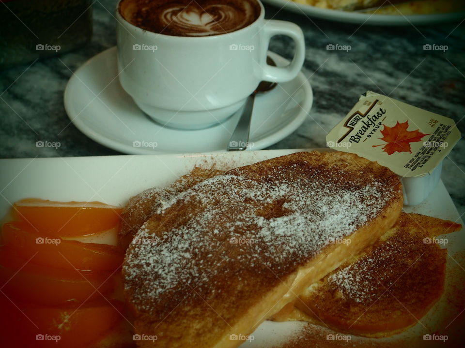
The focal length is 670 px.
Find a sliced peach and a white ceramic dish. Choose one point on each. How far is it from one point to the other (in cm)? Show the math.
Sliced peach: pixel (67, 217), depth ≈ 31.6 cm
White ceramic dish: pixel (149, 136), depth ≈ 37.8 cm
Offset across the image ≈ 5.2 cm
Depth offset = 37.8 - 31.6 = 6.2 cm
Straight-line distance = √(offset across the image² + depth offset²) = √(5.2² + 6.2²) = 8.1 cm
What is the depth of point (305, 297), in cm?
28.7
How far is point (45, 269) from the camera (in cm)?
29.4
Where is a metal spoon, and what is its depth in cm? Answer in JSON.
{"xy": [246, 116], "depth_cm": 38.5}
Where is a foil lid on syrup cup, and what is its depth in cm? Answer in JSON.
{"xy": [397, 141], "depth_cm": 33.4}
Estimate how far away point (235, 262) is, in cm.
27.8
